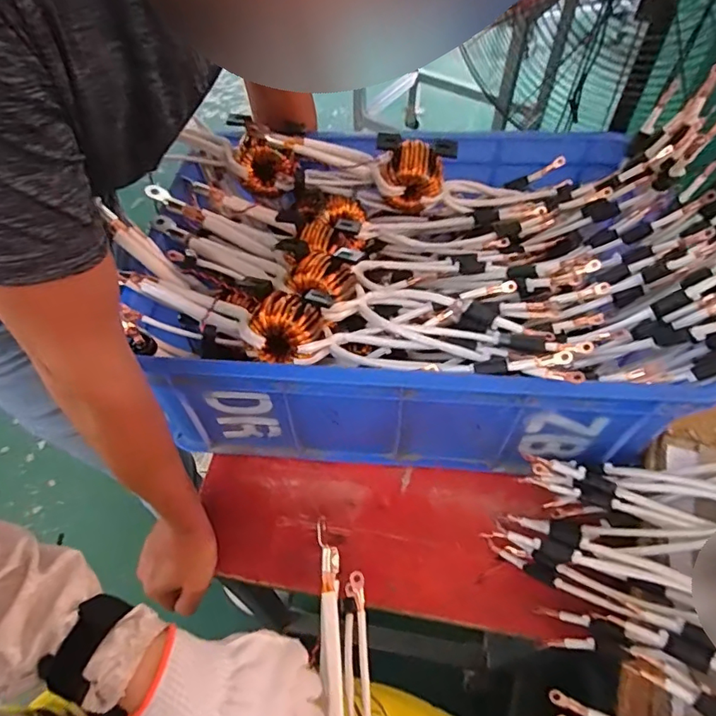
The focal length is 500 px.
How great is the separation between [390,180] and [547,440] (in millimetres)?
384

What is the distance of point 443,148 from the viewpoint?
26.33 inches

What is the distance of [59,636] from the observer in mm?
301

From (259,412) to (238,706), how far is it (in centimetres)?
31.5

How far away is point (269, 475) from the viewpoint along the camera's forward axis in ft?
2.046

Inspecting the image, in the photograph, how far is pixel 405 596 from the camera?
21.51 inches

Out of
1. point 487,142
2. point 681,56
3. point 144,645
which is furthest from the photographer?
point 681,56

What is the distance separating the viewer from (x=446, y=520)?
23.24 inches

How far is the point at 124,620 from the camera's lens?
32.3 centimetres

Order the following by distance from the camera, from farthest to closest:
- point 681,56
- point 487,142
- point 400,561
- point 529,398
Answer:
point 681,56, point 487,142, point 400,561, point 529,398

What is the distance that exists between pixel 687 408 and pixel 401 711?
38.6 centimetres

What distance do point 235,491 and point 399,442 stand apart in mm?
212

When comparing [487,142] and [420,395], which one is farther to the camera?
[487,142]

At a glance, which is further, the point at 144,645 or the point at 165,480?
the point at 165,480

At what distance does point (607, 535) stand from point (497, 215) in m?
0.421

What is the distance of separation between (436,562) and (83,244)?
473mm

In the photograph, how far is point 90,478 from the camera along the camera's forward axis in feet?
4.832

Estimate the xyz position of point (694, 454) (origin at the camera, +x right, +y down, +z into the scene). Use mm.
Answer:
(384, 111, 587)

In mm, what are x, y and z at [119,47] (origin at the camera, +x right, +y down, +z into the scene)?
(-137, -177, 292)

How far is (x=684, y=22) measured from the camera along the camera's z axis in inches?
40.73

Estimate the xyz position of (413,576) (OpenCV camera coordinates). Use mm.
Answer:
(62, 247, 557)

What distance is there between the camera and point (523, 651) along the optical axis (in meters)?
0.880

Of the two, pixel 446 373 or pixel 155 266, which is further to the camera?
pixel 155 266
